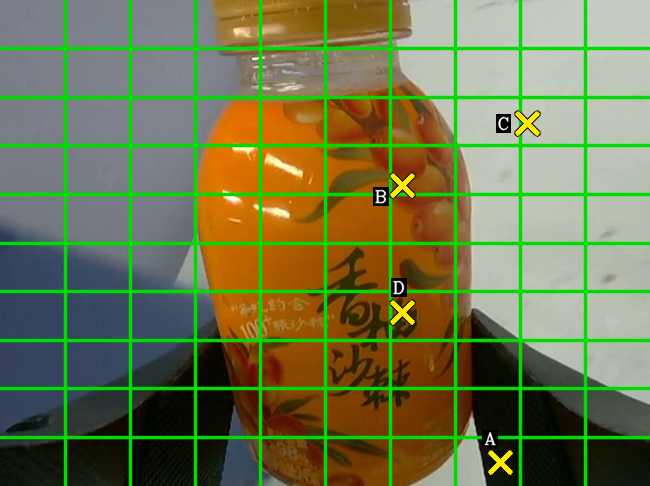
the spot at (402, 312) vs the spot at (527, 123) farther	The spot at (527, 123)
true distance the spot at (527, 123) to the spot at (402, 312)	0.303 metres
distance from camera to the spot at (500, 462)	0.104 metres
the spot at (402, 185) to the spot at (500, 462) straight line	0.060 metres
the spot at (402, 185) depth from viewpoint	0.097 metres
